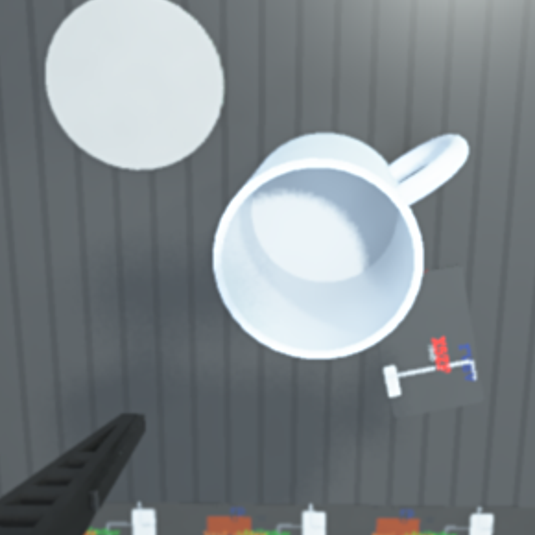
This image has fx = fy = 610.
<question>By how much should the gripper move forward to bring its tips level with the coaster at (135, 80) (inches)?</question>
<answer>7.0 inches.</answer>
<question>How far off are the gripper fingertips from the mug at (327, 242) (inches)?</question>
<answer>7.2 inches.</answer>
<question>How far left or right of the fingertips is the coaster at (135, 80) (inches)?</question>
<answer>Left: 4.6 inches.</answer>
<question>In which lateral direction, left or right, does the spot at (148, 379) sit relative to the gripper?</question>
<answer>Left.</answer>
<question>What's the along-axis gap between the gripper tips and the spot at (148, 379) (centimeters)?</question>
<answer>18.0 centimeters.</answer>
